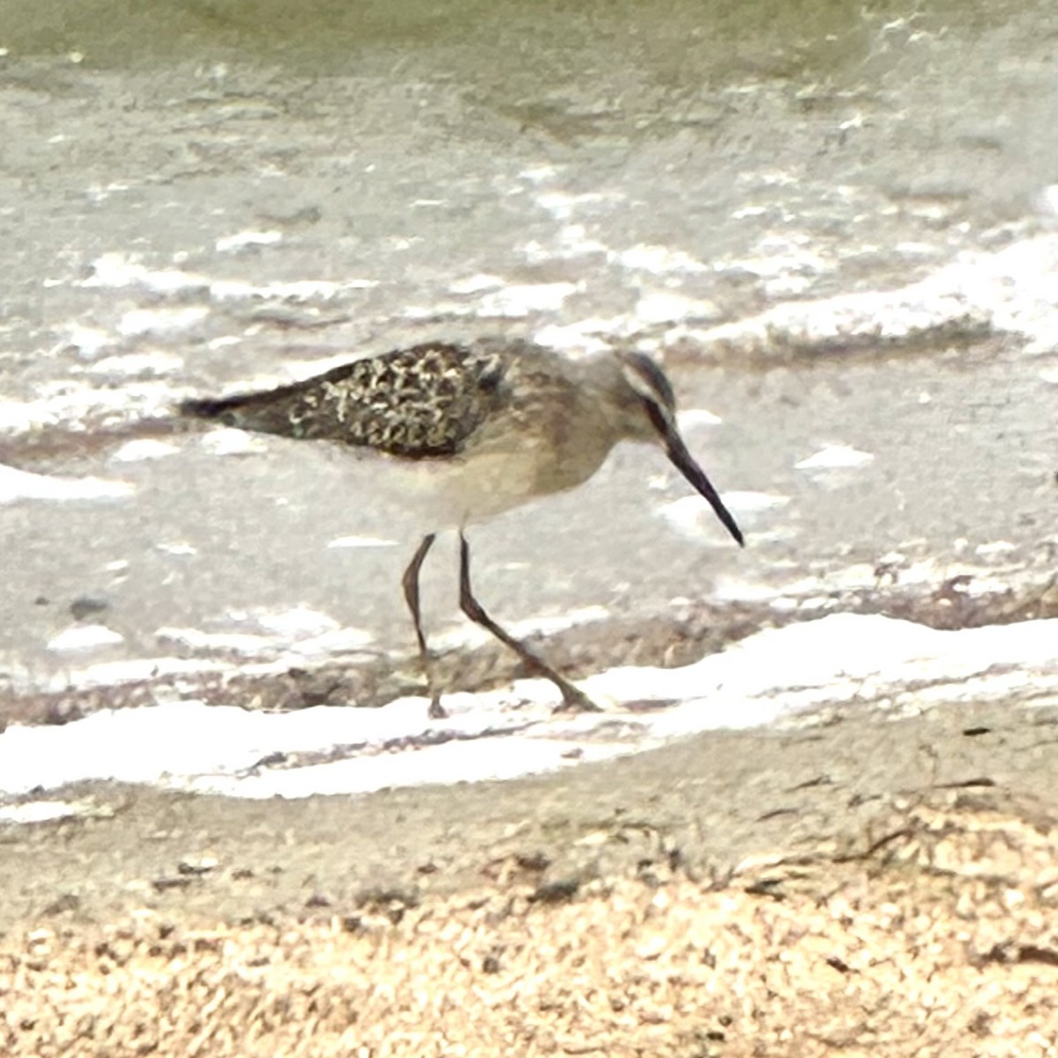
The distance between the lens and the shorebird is 27.8 inches.
